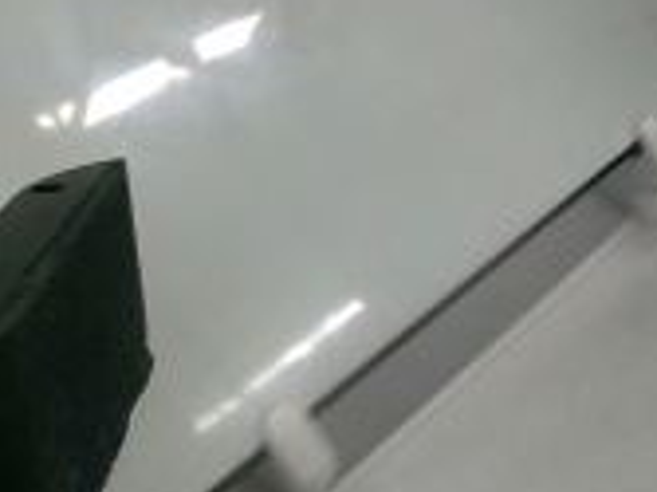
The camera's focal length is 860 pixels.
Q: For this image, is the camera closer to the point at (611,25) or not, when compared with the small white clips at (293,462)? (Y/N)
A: N
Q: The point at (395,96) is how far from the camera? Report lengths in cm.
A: roughly 24.4 centimeters
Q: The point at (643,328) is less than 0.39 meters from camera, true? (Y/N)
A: Y
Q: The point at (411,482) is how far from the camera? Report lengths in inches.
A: roughly 9.3 inches
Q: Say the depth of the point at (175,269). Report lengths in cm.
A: roughly 20.4 centimeters
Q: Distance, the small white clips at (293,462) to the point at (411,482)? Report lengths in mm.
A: roughly 47 millimeters
